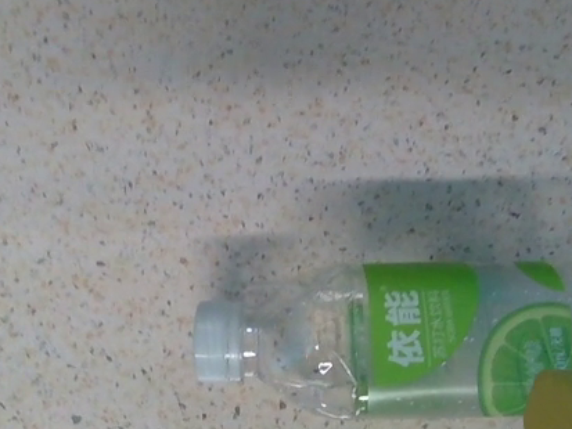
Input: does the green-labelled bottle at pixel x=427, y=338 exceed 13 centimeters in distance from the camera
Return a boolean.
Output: True
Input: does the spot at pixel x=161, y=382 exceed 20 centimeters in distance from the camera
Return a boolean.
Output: True
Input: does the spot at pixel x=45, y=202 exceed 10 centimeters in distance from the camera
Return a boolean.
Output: True
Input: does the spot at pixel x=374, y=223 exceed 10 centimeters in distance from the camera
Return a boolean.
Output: True
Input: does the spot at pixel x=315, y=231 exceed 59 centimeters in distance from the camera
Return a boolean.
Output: False
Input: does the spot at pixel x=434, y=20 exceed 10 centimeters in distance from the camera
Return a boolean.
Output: True
